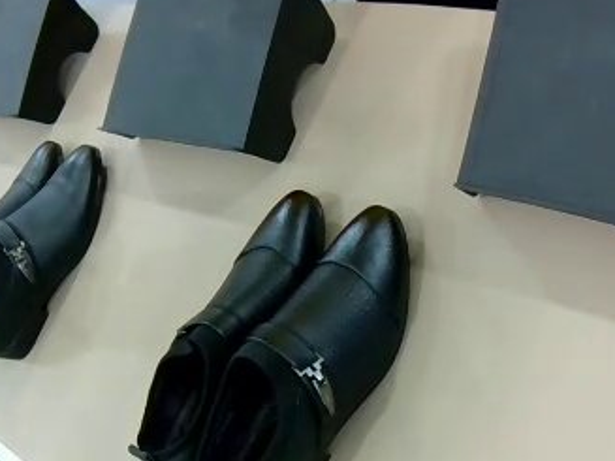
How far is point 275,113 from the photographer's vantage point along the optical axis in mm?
649

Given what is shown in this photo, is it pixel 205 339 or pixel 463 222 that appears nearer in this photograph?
pixel 205 339

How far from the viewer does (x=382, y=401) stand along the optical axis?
527 millimetres

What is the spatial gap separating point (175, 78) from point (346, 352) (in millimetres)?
352

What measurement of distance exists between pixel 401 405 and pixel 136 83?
17.49 inches

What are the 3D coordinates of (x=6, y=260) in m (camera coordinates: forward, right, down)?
(0.702, -0.332, 0.027)

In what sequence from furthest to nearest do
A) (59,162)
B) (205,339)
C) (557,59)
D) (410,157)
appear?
(59,162) > (410,157) > (205,339) > (557,59)

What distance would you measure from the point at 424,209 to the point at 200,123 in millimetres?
233

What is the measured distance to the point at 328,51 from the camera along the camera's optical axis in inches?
27.54

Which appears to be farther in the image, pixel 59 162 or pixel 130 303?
pixel 59 162

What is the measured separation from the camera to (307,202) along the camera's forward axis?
1.949 ft

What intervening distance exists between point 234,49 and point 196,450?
376mm

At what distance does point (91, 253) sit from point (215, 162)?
184 mm

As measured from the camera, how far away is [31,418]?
704 millimetres

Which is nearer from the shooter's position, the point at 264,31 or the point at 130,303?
the point at 264,31

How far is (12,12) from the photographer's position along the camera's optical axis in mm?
899

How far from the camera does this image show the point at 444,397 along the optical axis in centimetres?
50.5

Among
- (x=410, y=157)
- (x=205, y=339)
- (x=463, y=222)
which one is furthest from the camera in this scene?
(x=410, y=157)

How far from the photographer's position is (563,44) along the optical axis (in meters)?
0.47

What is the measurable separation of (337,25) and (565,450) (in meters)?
0.48

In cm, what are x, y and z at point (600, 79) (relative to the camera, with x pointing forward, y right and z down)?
(45.3, 21.0, -11.3)

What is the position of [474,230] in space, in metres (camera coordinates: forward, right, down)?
(0.548, 0.137, -0.002)

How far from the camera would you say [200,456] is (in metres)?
0.47
